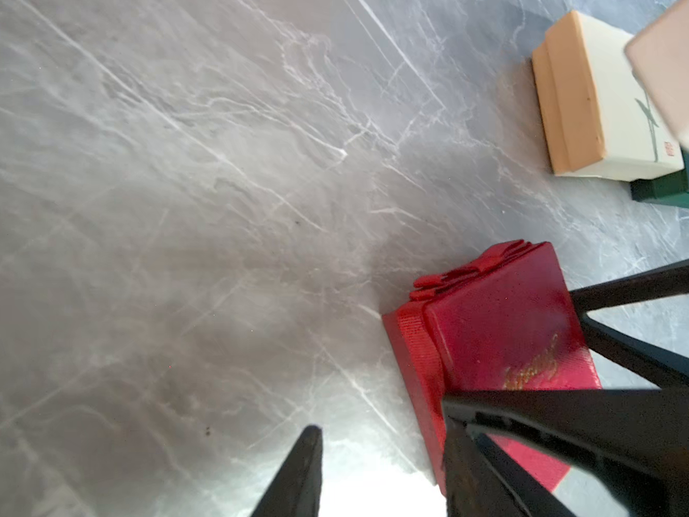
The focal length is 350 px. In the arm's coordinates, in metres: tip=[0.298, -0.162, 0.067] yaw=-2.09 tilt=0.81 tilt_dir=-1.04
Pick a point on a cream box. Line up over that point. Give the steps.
Cream box: pixel (599, 100)
Going straight down, the gripper lands at: (324, 403)
Gap right in the image ≈ 0.144 m
Gap up in the image ≈ 0.146 m
Image right, in the arm's axes = (cos(yaw), sin(yaw)) = (cos(-2.09), sin(-2.09)) = (-0.496, -0.868)
Image up, in the arm's axes = (-sin(yaw), cos(yaw)) = (0.868, -0.496)
Move = gap right × image right + gap up × image up = 0.144 × (-0.496, -0.868) + 0.146 × (0.868, -0.496) = (0.055, -0.197) m
Target = tip + move = (0.298, -0.162) + (0.055, -0.197) = (0.353, -0.359) m
Distance to move = √(0.055² + (-0.197)²) = 0.205 m
Already lined up (within 0.02 m)? 0.205 ≥ 0.02, so no
